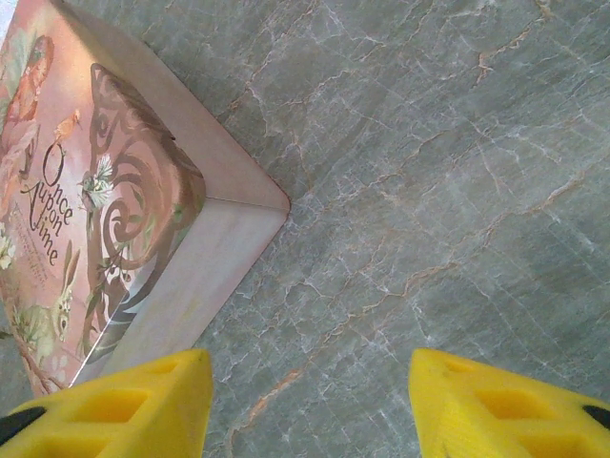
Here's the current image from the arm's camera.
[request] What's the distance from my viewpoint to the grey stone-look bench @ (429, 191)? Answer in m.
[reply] 0.185 metres
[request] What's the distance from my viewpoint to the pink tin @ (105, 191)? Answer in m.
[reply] 0.191 metres
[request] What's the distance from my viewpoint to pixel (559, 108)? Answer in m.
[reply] 0.157 metres
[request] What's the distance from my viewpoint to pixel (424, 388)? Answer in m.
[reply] 0.081 metres
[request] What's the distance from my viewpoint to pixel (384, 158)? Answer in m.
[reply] 0.199 metres
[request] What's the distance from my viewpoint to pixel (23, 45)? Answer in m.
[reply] 0.255 metres
